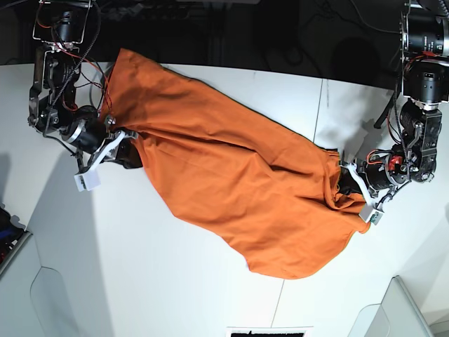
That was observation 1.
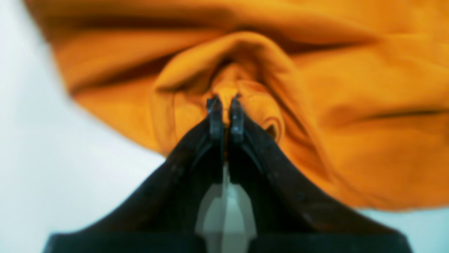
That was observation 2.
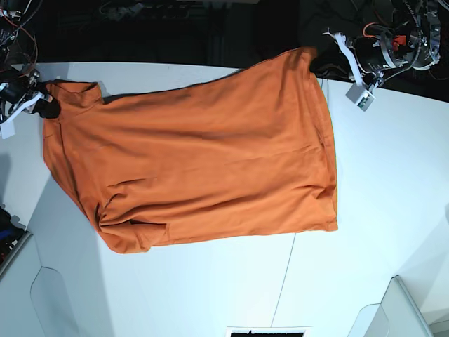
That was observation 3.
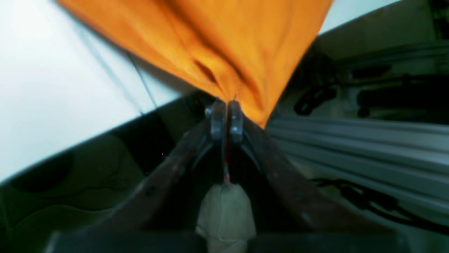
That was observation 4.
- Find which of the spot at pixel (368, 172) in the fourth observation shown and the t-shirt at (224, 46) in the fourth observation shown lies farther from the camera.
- the spot at pixel (368, 172) in the fourth observation shown
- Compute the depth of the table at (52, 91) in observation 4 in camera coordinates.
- 101 mm
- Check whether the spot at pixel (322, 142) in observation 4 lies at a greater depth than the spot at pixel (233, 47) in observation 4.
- yep
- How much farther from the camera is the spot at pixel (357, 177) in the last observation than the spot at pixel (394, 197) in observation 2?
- 110 mm
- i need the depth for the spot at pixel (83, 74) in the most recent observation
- 105 mm
